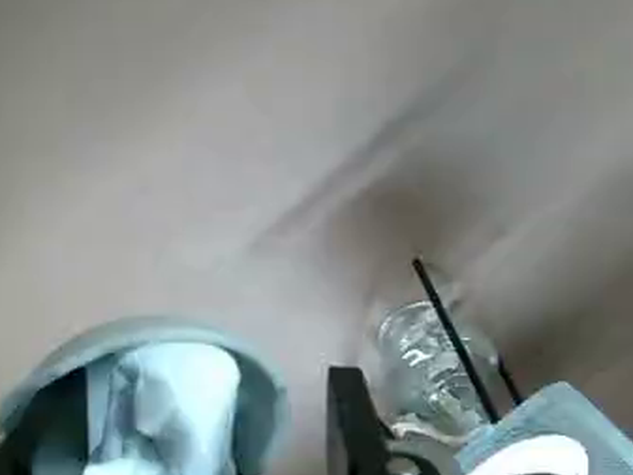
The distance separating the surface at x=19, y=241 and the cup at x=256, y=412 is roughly 0.26 m.
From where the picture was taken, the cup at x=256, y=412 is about 0.18 m away.
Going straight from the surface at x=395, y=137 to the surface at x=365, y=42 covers 0.06 m.
